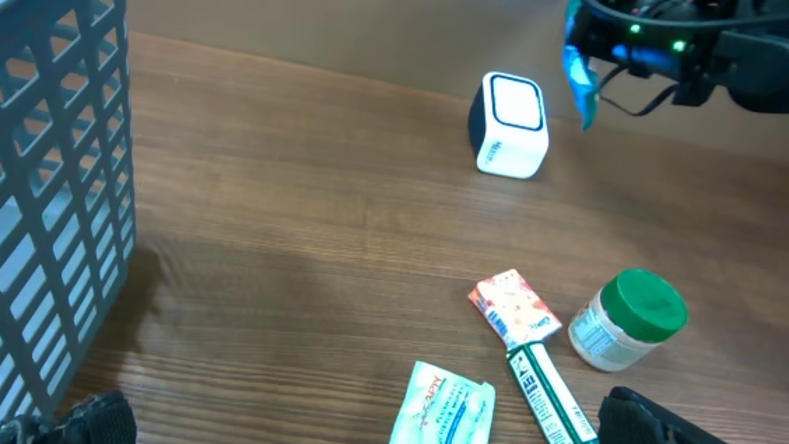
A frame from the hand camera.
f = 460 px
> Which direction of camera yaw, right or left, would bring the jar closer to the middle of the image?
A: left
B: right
B
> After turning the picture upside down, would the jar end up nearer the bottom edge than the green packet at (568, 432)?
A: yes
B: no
A
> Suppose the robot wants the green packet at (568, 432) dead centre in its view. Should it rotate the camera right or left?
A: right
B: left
A
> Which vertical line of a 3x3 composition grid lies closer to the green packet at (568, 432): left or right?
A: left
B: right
B
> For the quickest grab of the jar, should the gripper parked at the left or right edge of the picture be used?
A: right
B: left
A
